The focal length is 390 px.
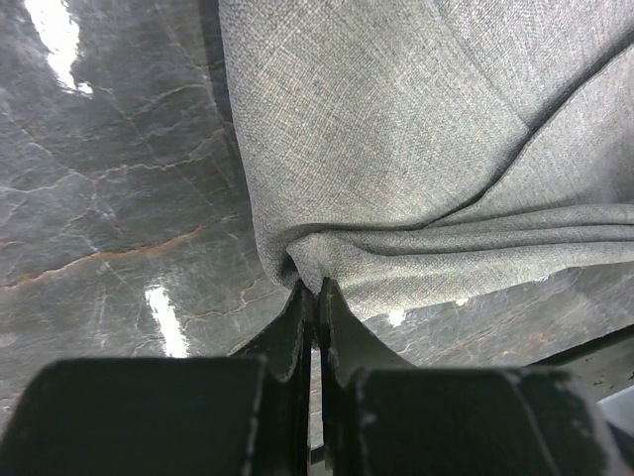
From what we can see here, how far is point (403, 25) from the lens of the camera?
11.4 cm

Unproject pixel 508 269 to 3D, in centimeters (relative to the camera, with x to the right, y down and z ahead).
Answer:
(8.4, 1.3, 17.5)

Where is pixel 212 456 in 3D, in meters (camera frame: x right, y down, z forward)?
(-0.008, 0.017, 0.029)

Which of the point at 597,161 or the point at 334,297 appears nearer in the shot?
the point at 334,297

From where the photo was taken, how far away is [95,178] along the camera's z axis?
0.110 m

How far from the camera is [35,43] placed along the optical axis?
8.9 cm

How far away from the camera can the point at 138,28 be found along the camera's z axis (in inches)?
3.70

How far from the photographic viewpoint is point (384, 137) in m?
0.135

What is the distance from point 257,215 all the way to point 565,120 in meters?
0.131

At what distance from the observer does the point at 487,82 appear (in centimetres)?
13.7

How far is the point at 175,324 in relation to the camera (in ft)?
0.499

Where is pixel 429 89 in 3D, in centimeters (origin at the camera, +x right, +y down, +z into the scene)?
(3.6, -5.0, 13.0)

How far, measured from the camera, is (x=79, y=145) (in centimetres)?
10.4

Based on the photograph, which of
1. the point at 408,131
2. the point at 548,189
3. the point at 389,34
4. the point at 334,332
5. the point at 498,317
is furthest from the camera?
the point at 498,317

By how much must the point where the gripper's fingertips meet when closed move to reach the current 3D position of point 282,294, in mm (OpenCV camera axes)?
(-15, 4, 14)

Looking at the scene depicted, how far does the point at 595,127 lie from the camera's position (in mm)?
167

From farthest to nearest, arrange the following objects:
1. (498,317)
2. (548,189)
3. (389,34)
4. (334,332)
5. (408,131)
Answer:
(498,317) → (548,189) → (408,131) → (389,34) → (334,332)

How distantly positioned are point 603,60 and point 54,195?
199 mm

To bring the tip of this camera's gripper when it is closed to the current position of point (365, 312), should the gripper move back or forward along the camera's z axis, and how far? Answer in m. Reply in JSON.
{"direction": "forward", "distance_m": 0.020}

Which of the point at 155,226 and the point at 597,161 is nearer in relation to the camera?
the point at 155,226

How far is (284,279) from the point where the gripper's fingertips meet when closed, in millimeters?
14

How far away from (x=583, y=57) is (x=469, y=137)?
53mm

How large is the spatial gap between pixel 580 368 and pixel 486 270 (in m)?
0.263

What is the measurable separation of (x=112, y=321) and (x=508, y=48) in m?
0.170

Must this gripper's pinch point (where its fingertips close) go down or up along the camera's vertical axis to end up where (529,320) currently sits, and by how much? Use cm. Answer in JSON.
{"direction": "down", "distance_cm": 3.6}

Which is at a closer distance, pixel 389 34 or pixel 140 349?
pixel 389 34
